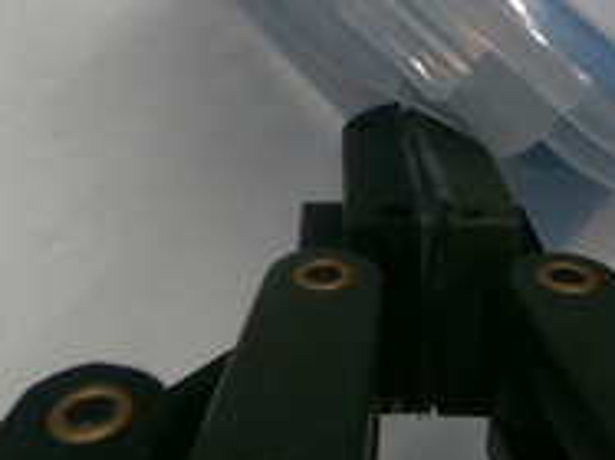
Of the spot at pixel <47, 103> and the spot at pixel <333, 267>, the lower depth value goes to the spot at pixel <333, 267>.
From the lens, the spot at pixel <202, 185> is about 13.8 centimetres away.
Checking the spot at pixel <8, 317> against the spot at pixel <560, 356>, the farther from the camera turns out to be the spot at pixel <8, 317>.
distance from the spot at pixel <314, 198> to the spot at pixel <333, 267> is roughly 5.8 centimetres
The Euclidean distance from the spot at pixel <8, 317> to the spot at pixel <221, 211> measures 4.1 centimetres.
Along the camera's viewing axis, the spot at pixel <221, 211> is 13.6 centimetres out.
